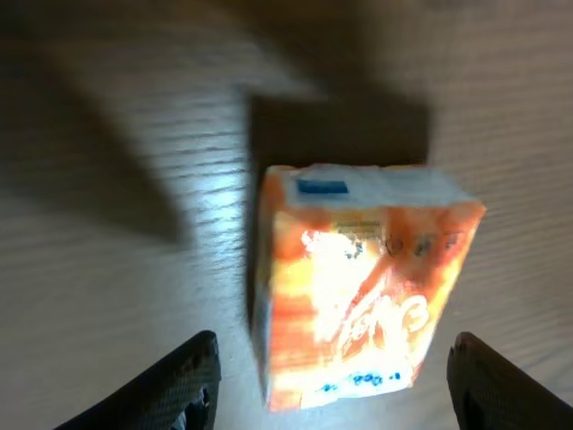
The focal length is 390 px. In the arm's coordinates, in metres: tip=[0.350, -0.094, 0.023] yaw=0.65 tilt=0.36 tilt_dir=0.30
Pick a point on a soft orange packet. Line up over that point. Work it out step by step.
Soft orange packet: pixel (369, 227)
Going straight down, the gripper lands at: (325, 349)
Error right in the image ~ 0.010 m
Error up in the image ~ 0.033 m
Image right, in the arm's axes = (cos(yaw), sin(yaw)) = (cos(0.65), sin(0.65)) = (0.796, 0.605)
Image up, in the arm's axes = (-sin(yaw), cos(yaw)) = (-0.605, 0.796)
Move = error right * image right + error up * image up = 0.010 * (0.796, 0.605) + 0.033 * (-0.605, 0.796) = (-0.012, 0.032) m
Goal = tip + move = (0.350, -0.094) + (-0.012, 0.032) = (0.338, -0.062) m
Distance to move = sqrt((-0.012)**2 + 0.032**2) = 0.034 m
Lined up before the move (within 0.02 m)? 0.034 >= 0.02, so no
